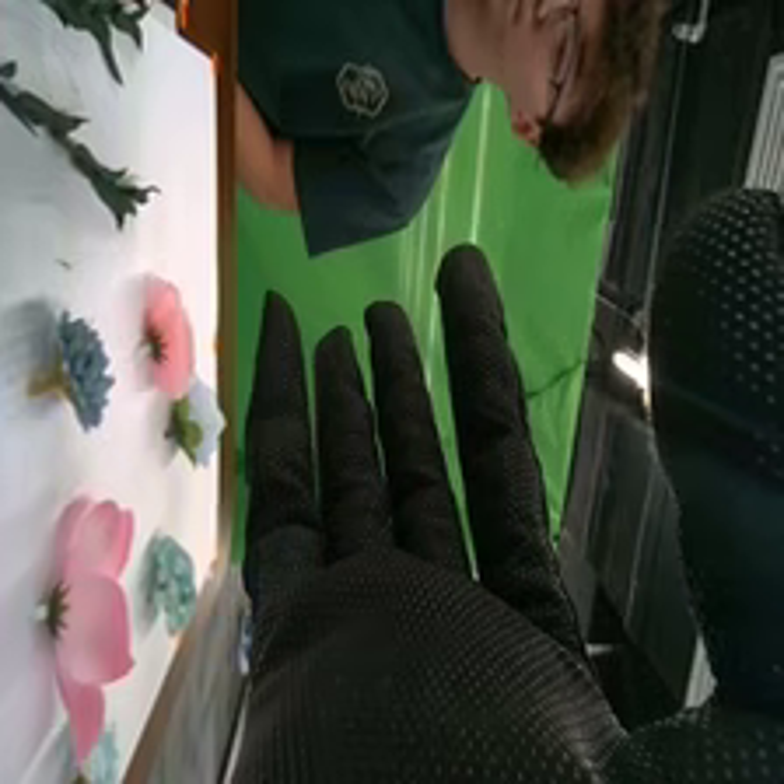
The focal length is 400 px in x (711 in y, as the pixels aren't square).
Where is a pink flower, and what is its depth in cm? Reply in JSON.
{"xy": [89, 624], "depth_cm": 19.3}
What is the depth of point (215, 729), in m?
2.386
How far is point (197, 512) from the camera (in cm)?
37.4
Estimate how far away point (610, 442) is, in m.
2.146
